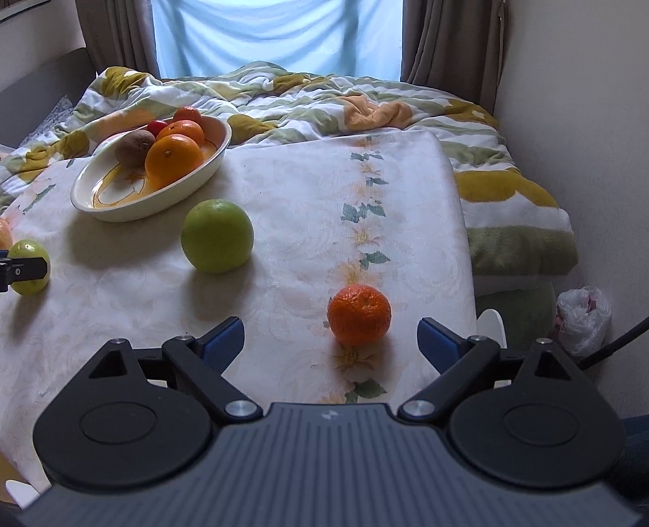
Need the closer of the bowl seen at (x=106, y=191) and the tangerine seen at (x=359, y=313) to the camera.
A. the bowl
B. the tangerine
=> B
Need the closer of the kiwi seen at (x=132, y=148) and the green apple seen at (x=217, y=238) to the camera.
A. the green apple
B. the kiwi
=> A
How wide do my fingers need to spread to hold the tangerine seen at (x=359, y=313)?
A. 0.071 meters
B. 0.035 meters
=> B
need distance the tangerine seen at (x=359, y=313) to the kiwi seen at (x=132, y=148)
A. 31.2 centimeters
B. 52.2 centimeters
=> A
